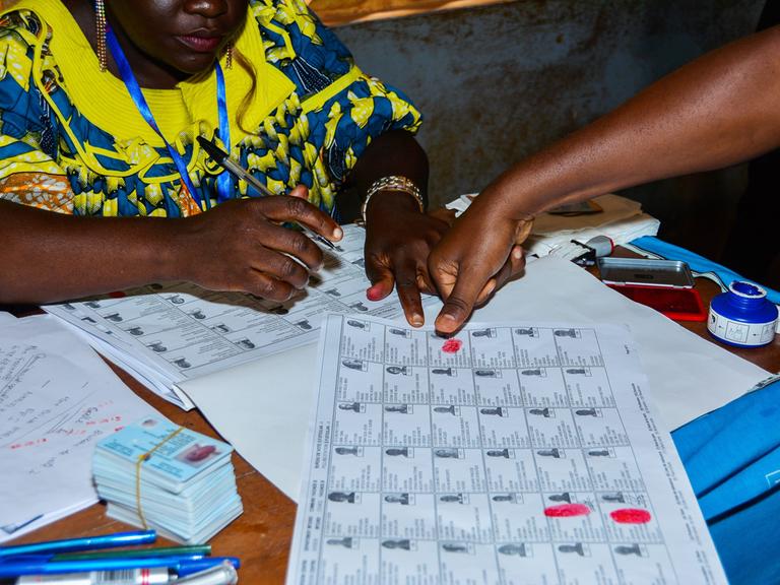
Question: What's the length of the vector from the booklet with printed names at (220, 322) to the bundle of id cards at (168, 479) (meters)?
Answer: Around 0.225 m

Question: I'm curious how wide the black pen in hand at (250, 181) is. Give it in meters.
Answer: Around 0.007 m

Question: Roughly how long would you say the black pen in hand at (250, 181) is (meters)?
Answer: Around 0.136 m

Question: Next: overall length of the bundle of id cards. Give it in meters.
Answer: Around 0.089 m

Question: How far away from the viewer does the black pen in hand at (250, 181) sit (meters)?
Answer: Around 1.012 m

